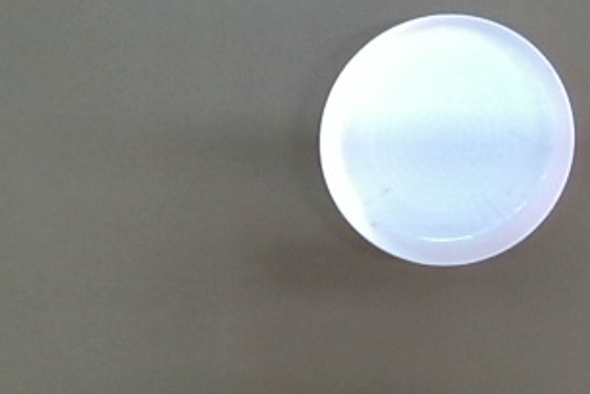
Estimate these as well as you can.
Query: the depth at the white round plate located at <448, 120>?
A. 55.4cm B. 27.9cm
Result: A
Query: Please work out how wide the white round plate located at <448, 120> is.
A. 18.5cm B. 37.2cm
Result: A
